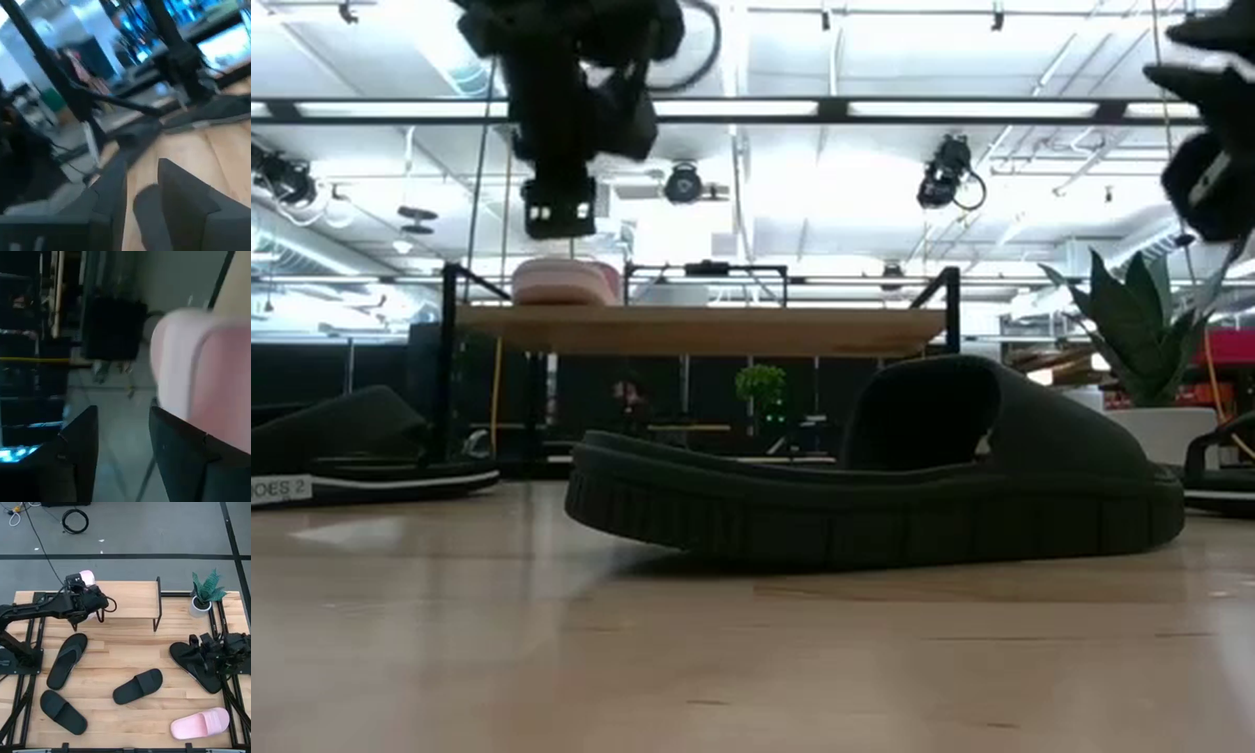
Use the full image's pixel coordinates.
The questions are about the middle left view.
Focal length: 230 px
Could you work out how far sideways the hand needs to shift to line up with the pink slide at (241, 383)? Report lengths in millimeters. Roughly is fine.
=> 78 millimetres right
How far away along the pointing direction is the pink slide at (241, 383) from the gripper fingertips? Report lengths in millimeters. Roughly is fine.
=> 37 millimetres
